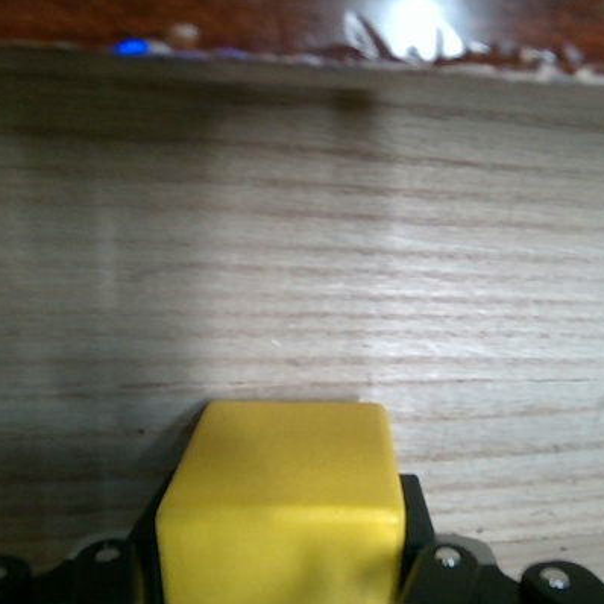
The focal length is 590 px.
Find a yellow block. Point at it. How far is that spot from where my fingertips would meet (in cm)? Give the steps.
Where the fingertips would meet: pixel (297, 506), depth ≈ 16.4 cm
Yellow block: pixel (283, 518), depth ≈ 11.6 cm
Ahead = object depth - fingertip depth = 11.6 - 16.4 = -4.8 cm
Right of the fingertips ≈ 0.0 cm
Down from the fingertips ≈ -1.5 cm
Distance = √(ahead² + right² + down²) = √((-4.8)² + 0.0² + (-1.5)²) = 5.0 cm
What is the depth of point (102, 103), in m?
0.14
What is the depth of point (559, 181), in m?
0.17
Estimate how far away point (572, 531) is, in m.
0.19
